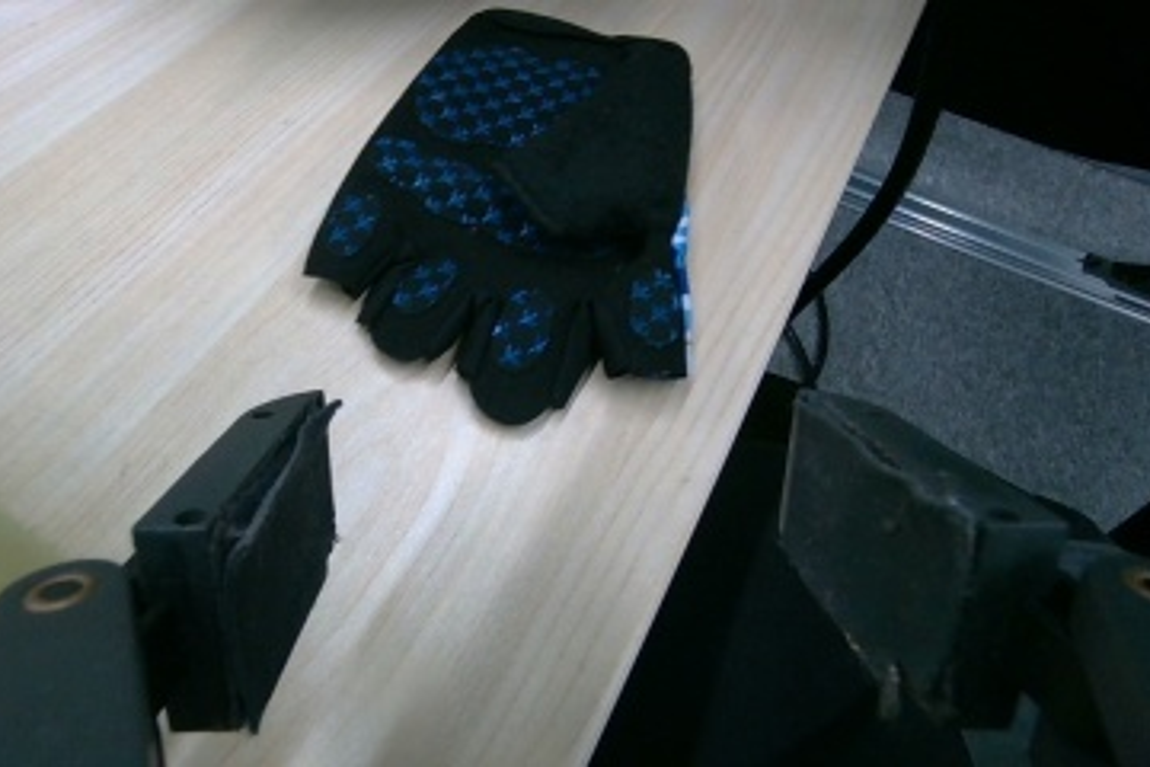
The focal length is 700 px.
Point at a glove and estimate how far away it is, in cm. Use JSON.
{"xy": [503, 231], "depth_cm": 17.0}
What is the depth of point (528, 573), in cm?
13.4
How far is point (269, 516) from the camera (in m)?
0.076
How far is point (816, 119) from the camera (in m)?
0.211
